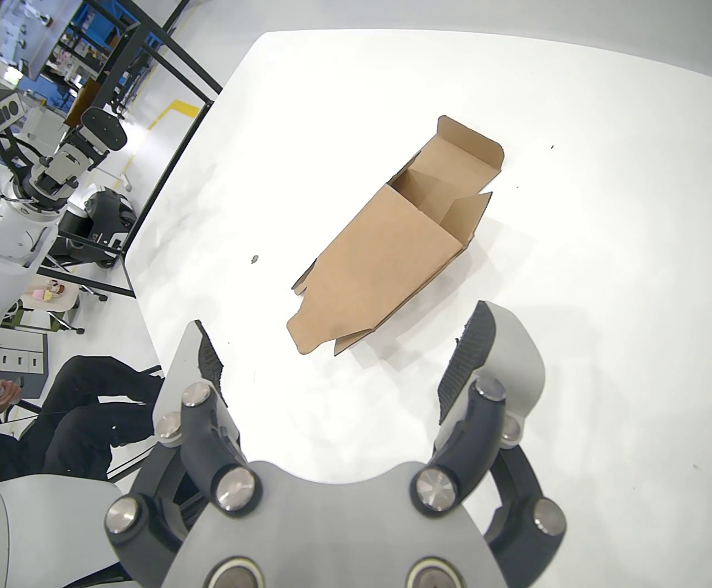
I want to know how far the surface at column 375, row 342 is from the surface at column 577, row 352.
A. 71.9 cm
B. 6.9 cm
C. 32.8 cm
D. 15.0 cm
D
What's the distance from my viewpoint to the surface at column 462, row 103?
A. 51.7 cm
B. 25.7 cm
B
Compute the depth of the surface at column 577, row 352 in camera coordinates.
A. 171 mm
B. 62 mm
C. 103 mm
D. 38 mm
A
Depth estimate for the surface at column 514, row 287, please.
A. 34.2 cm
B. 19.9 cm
B
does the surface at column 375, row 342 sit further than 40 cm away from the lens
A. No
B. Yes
A
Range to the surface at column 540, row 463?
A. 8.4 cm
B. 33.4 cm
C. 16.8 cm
C
